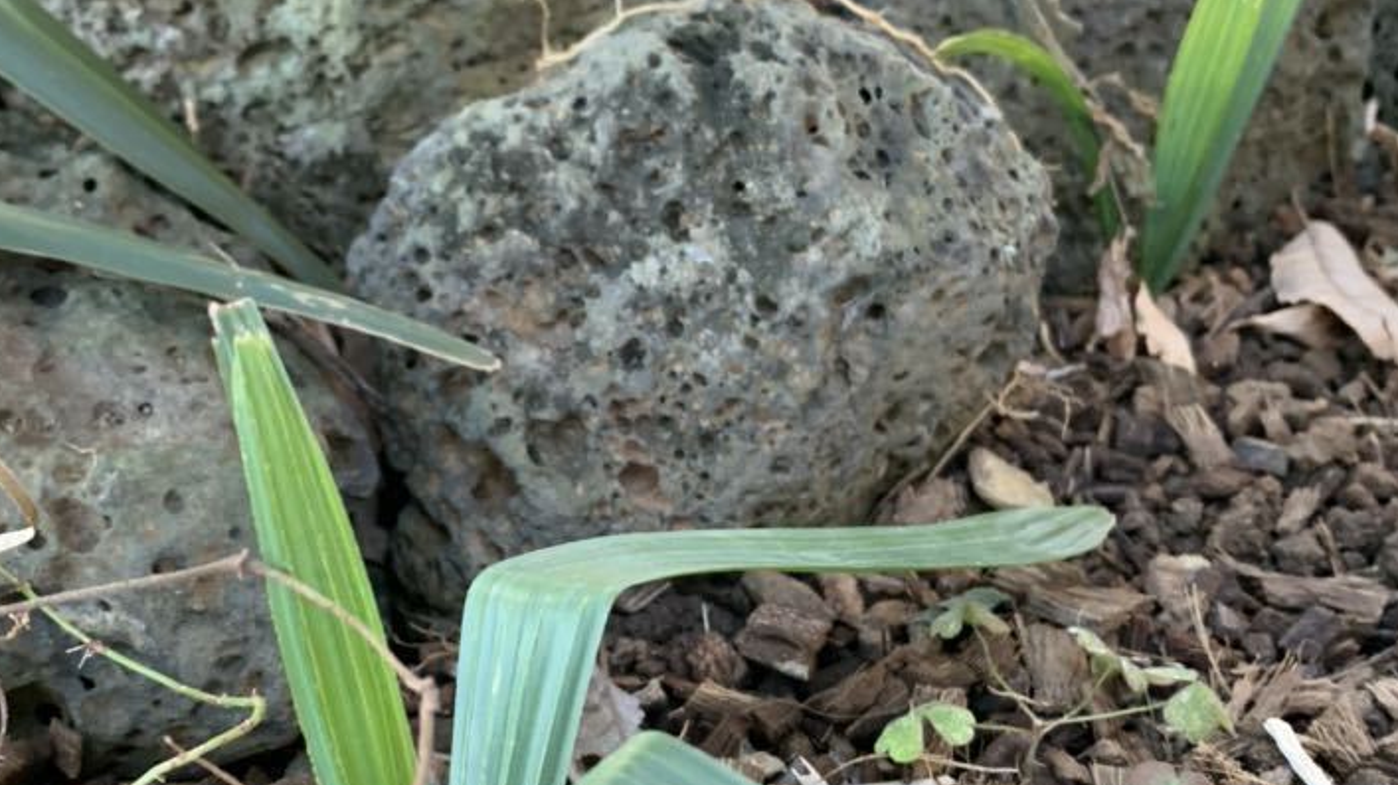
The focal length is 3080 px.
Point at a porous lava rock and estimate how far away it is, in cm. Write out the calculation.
Location: (700, 281)
Edge pixels: (382, 420), (1021, 149)
Apparent size = √((1021 - 382)² + (420 - 149)²) = 694 px
True size ≈ 18.3 cm
Distance from the camera = focal length × true size / apparent size = 3080 × 18.3 / 694 = 81.2 cm
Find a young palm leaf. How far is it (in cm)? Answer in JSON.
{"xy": [343, 683], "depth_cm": 65.2}
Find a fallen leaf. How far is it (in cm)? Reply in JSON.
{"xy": [1353, 297], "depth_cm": 96.3}
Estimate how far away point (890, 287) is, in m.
0.82
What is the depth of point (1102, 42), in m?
0.99
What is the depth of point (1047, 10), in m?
0.98
